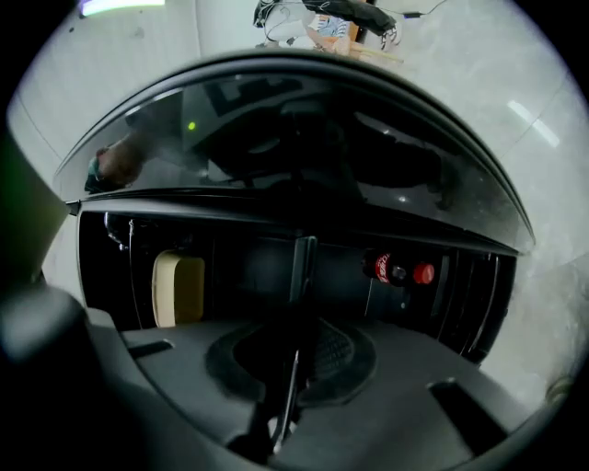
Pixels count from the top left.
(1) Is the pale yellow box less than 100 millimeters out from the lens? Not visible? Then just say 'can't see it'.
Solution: No
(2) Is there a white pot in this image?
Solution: No
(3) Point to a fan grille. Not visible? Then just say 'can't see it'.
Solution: can't see it
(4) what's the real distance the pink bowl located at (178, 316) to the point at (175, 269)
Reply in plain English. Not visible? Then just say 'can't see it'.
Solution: can't see it
